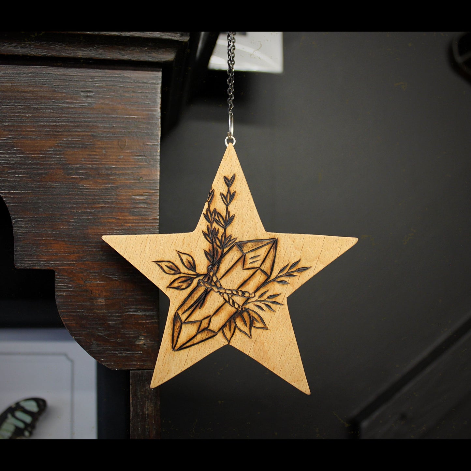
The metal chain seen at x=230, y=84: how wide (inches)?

0.1 in.

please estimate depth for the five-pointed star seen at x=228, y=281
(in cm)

21.7 cm.

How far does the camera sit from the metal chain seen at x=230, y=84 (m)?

0.236 m.

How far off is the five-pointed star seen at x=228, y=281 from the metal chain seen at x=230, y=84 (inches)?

3.2 in.

